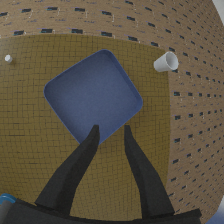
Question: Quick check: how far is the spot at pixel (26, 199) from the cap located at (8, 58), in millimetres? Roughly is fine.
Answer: 460

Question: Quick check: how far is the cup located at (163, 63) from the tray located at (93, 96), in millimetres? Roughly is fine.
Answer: 258

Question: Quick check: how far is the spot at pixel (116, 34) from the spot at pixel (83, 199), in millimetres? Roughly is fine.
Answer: 1360

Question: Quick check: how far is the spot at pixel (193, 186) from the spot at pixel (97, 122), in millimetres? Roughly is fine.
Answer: 2408

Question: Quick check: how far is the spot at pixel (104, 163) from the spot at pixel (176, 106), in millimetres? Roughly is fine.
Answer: 1342

